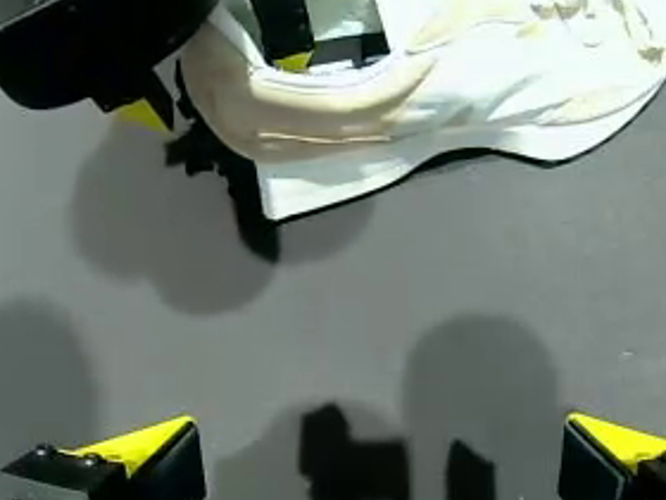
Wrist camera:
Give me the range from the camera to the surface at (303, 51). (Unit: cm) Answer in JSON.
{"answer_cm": 20.2}
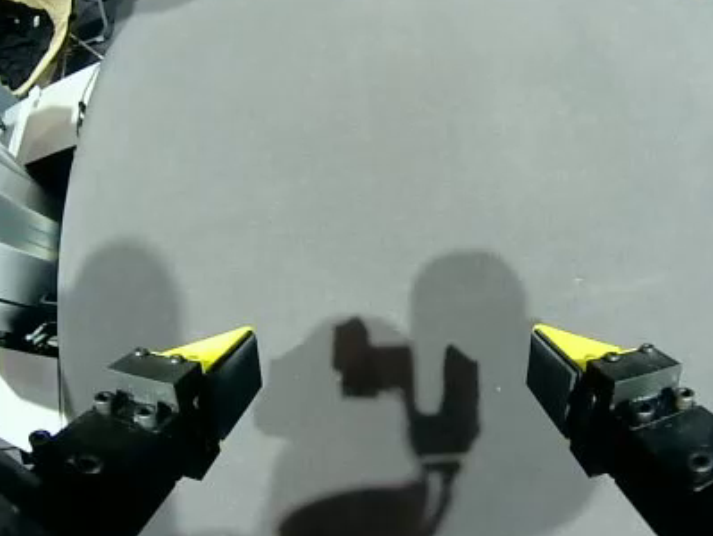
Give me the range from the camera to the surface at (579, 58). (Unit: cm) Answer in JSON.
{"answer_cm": 24.8}
